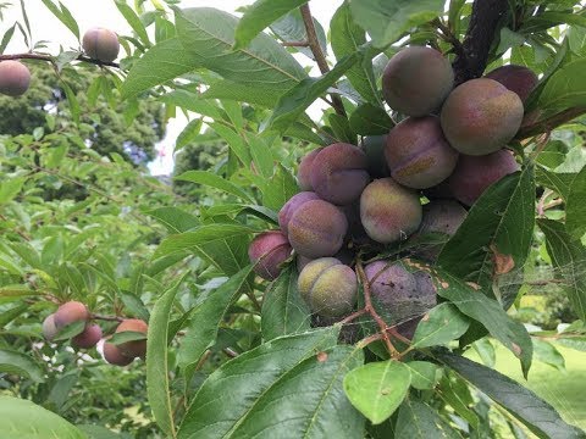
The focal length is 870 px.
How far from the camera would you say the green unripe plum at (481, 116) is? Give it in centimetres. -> Approx. 43.4 centimetres.
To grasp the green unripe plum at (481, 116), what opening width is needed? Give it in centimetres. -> Approx. 4.3 centimetres.
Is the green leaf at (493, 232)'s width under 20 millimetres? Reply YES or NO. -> NO.
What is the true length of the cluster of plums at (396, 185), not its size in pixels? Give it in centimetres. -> Approx. 16.8 centimetres.
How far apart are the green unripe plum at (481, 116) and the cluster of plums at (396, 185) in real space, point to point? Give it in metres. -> Approx. 0.068 metres.
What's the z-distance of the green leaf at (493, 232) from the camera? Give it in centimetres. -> Approx. 46.7 centimetres.
